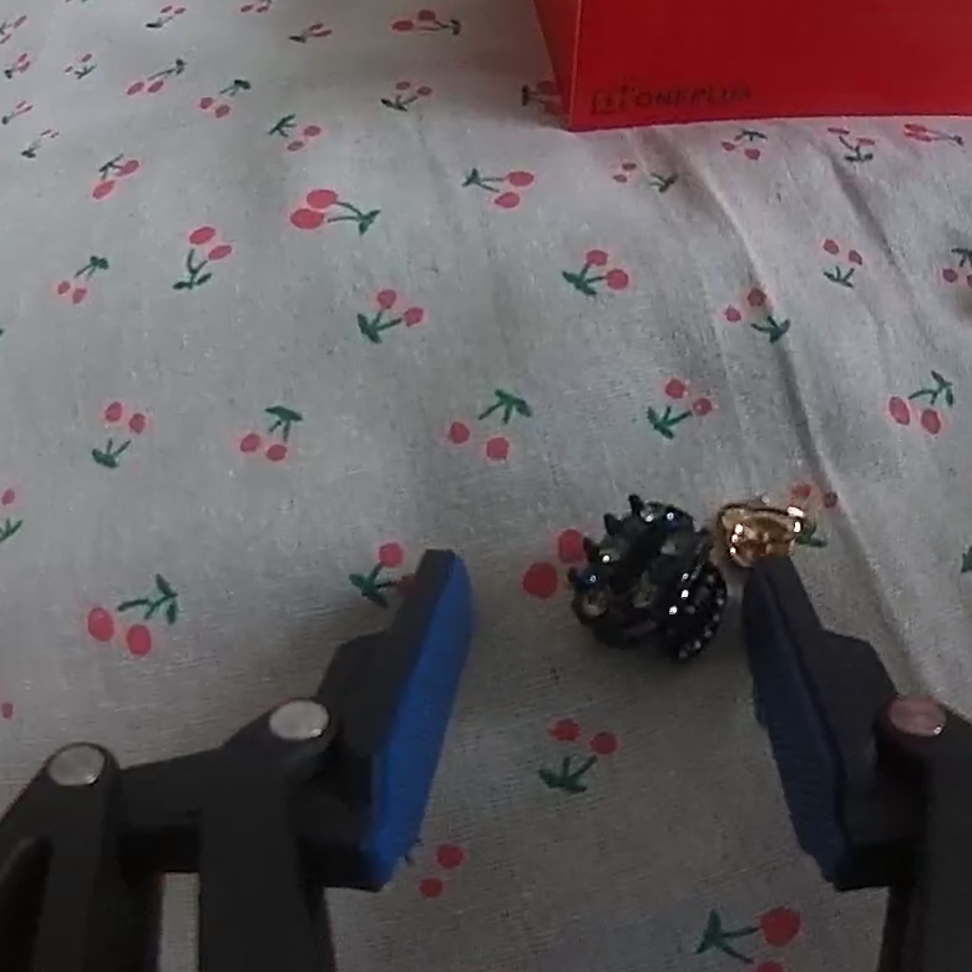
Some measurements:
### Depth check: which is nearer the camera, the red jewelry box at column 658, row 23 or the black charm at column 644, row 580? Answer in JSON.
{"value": "black charm"}

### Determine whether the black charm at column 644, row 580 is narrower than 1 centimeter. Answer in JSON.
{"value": false}

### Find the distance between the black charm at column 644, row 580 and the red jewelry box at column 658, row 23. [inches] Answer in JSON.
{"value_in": 4.6}

